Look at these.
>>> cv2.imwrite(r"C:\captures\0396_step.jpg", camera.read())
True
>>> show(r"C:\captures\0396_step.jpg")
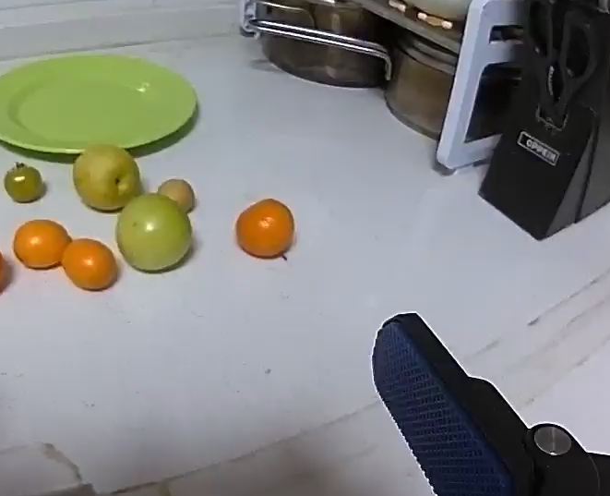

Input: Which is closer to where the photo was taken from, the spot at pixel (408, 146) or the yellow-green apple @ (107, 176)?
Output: yellow-green apple @ (107, 176)
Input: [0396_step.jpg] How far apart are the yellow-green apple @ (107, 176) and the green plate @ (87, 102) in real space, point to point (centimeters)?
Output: 19.5
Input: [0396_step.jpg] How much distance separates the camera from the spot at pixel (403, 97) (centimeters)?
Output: 60.5
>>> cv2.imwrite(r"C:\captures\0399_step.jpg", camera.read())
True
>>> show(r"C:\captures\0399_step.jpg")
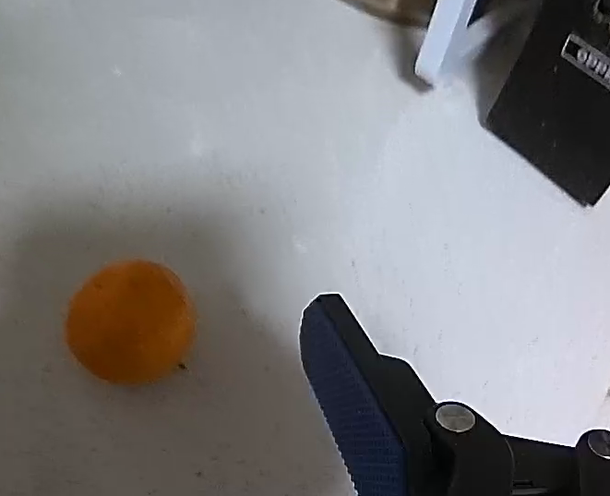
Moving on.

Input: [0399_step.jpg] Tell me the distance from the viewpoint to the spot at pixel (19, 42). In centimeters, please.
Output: 26.9
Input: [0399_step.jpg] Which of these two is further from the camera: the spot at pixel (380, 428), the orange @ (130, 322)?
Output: orange @ (130, 322)
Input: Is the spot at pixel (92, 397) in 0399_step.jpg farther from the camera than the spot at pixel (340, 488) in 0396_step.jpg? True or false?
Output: False
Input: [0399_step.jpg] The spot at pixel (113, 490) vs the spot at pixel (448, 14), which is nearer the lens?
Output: spot at pixel (113, 490)
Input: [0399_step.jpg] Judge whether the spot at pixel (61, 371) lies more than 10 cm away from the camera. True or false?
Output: True
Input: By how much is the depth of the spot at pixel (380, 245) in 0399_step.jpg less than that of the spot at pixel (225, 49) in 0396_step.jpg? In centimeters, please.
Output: 47.9
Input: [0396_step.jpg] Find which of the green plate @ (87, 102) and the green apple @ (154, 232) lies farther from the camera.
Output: green plate
